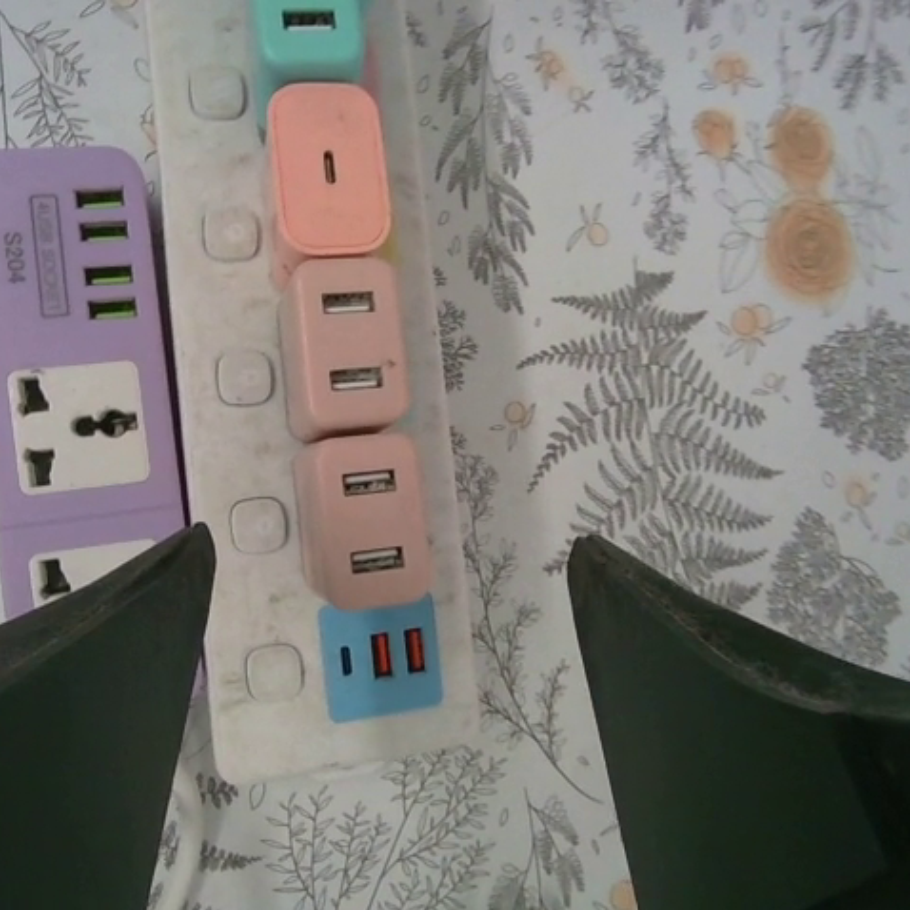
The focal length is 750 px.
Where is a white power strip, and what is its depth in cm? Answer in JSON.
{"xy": [273, 728], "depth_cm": 21.0}
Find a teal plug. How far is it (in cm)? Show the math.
Pixel: (311, 39)
Edges: (256, 67), (362, 67)
Apparent span = 362 − 256 = 106 px
Real span ≈ 2.5 cm
Depth = focal length × real span / apparent span = 750 × 2.5 / 106 = 17.7 cm
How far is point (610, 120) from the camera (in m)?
0.276
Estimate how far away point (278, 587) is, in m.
0.212
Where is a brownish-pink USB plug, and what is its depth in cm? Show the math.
Pixel: (341, 315)
Edges: (334, 260), (352, 432)
Apparent span = √((352 − 334)² + (432 − 260)²) = 173 px
Real span ≈ 4.1 cm
Depth = focal length × real span / apparent span = 750 × 4.1 / 173 = 17.8 cm
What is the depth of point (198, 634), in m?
0.140
